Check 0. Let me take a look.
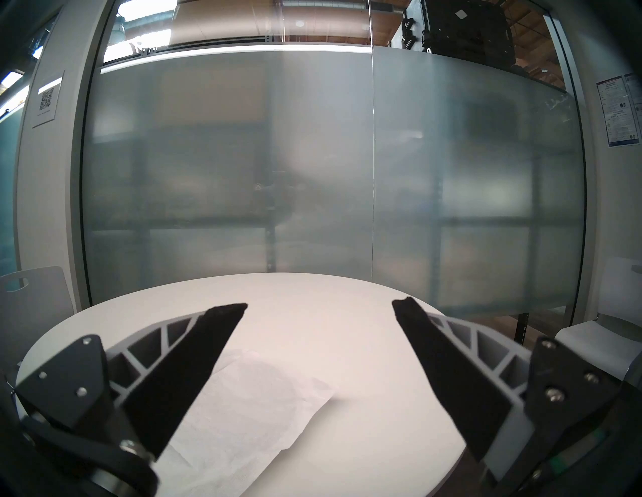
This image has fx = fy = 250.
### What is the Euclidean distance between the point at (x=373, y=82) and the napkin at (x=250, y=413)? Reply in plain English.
The distance is about 1.181 m.

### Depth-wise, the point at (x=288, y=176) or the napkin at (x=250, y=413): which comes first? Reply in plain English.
The napkin at (x=250, y=413) is nearer.

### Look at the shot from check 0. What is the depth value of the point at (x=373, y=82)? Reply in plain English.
0.980 m.

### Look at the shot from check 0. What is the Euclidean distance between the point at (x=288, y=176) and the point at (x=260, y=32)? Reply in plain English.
That's roughly 0.766 m.

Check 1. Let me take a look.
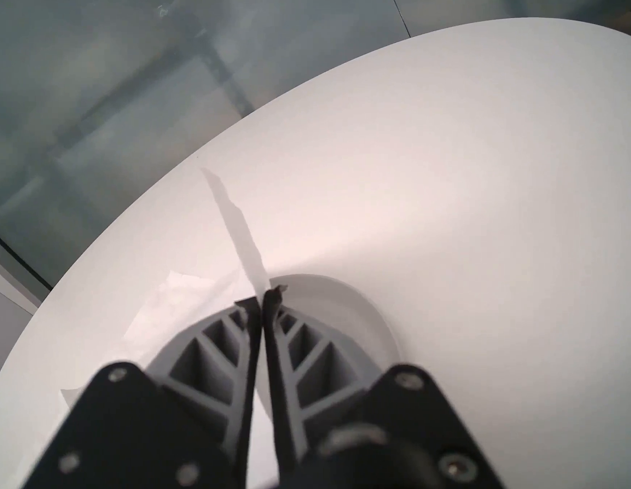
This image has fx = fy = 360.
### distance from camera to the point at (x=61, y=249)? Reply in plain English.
Roughly 1.026 m.

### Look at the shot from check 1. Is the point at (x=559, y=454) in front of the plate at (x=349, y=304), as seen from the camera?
Yes

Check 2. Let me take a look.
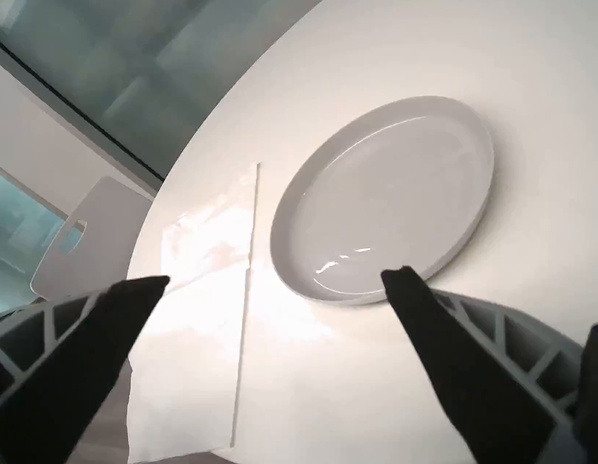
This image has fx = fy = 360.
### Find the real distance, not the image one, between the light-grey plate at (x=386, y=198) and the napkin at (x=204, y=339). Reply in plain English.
0.200 m or so.

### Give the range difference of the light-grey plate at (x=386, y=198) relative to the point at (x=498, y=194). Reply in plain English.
I'd say 0.059 m.

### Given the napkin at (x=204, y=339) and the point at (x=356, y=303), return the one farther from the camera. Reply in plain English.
The napkin at (x=204, y=339) is the more distant one.

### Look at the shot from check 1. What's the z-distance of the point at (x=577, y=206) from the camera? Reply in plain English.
0.200 m.

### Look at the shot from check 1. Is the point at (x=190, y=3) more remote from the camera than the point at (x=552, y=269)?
Yes

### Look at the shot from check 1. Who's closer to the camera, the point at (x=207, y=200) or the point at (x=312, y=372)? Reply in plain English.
The point at (x=312, y=372), by the look of it.

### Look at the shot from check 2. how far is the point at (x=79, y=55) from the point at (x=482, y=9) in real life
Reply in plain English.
About 1.163 m apart.

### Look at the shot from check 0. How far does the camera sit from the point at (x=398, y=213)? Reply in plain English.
Roughly 1.047 m.

